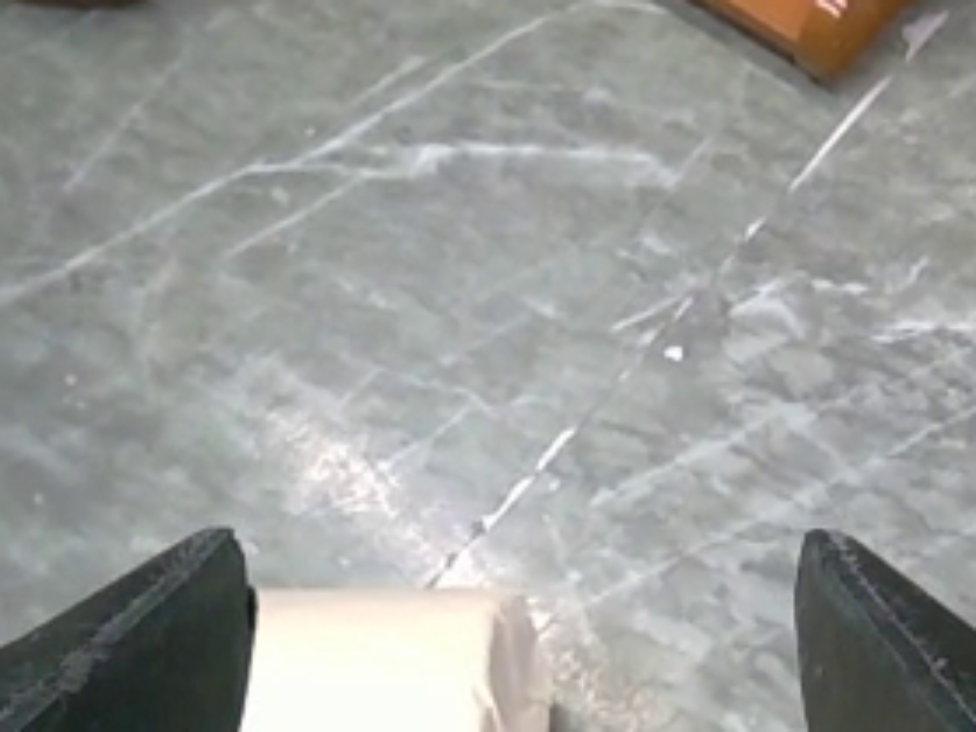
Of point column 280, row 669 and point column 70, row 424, point column 70, row 424 is lower.
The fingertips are 0.274 metres off the floor.
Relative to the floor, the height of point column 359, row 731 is 0.104 metres.
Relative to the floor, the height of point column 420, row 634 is 0.094 metres.
